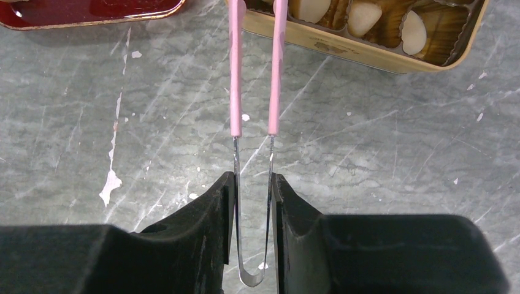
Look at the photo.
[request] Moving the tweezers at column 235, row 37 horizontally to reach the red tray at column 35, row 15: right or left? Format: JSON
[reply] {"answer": "left"}
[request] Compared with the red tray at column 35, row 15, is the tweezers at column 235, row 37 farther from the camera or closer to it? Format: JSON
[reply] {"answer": "closer"}
